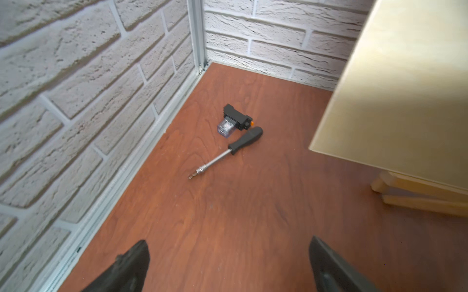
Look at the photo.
Input: Give the lateral move that would center the gripper on the board located at (405,88). Use millimeters. Reply in plain English.
Output: Just about 224mm right.
Input: Where does the small relay block located at (234,121) sit laterally compared with the fingertips (millimeters)? Reply in plain English.
Output: Probably 9mm right.
Input: How far does the hand need to go straight ahead to be even with the board located at (405,88) (millimeters)? Reply in plain English.
Output: I'd say 157mm.
Input: Quick check: fingertips to the screwdriver located at (228,151), along the approach axis, how far (millimeters)? Reply in plain English.
Output: Roughly 239mm ahead of the tips.
Input: Looking at this wrist-camera photo, should the end effector go up or down to be pointed right at the board located at (405,88)? Reply in plain English.
Output: In the picture, up.
